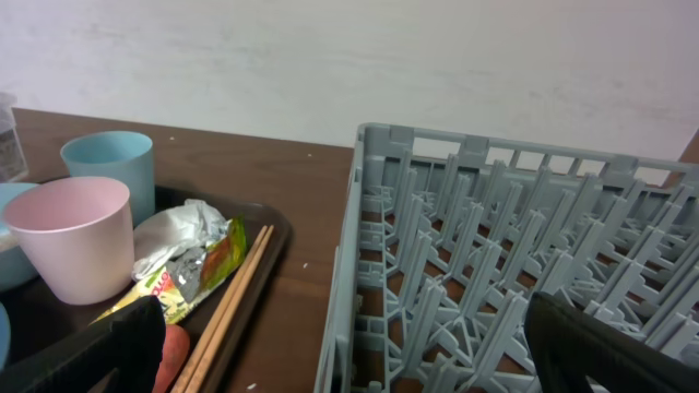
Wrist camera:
Q: Determine the length of the pinkish-white plastic cup near (69, 217). Measure in centimetres.
A: 10.0 centimeters
Q: Guess how far the pinkish-white plastic cup near (69, 217) is from the lens. Measure in centimetres.
A: 28.9 centimeters
